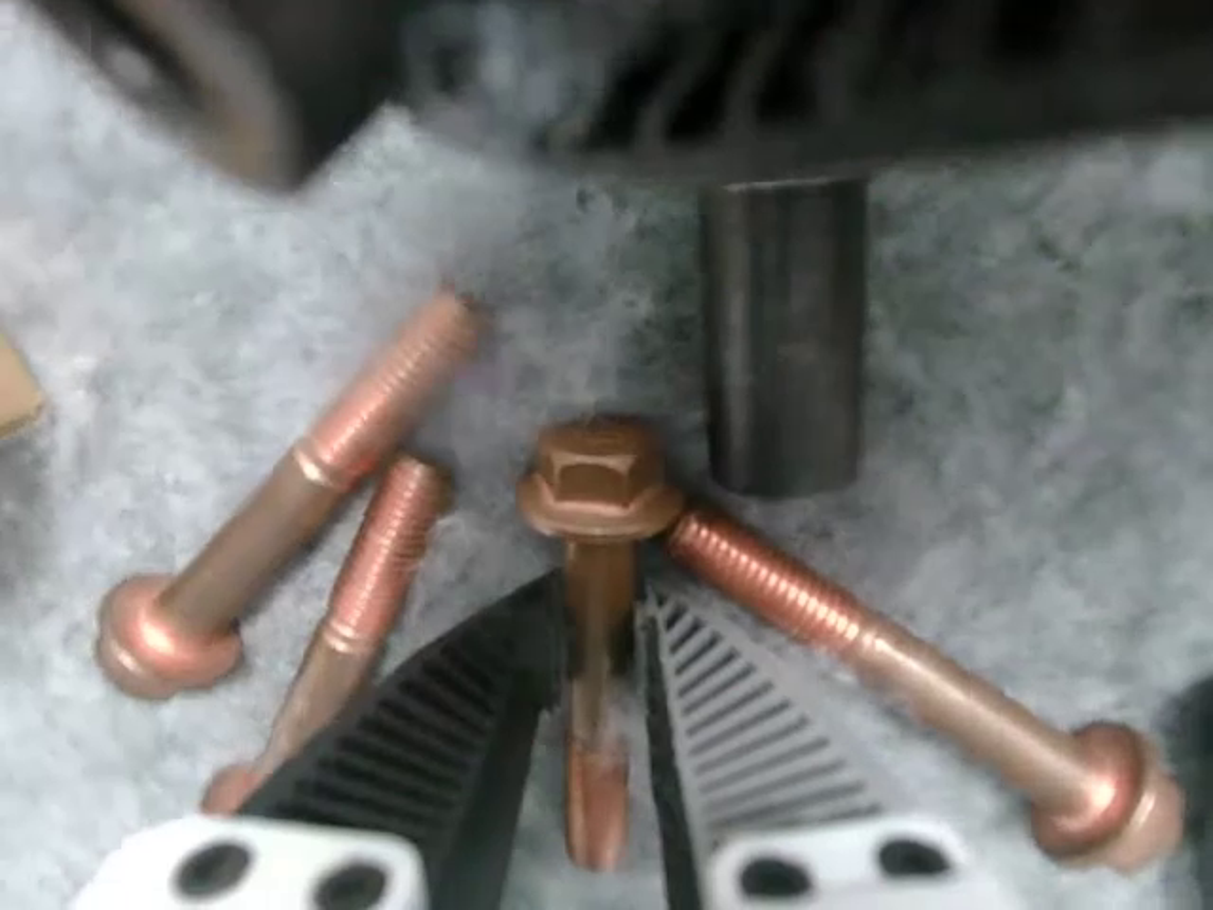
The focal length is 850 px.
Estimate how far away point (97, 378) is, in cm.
11.5
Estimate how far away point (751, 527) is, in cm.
11.1
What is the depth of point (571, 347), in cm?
10.5
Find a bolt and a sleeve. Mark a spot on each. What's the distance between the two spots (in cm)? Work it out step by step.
Bolt: at (597, 499), depth ≈ 9.8 cm
Sleeve: at (781, 342), depth ≈ 9.0 cm
Offset across the image ≈ 2.6 cm
Depth offset = 9.8 − 9.0 = 0.8 cm
Total distance = √(offset across the image² + depth offset²) = √(2.6² + 0.8²) = 2.7 cm
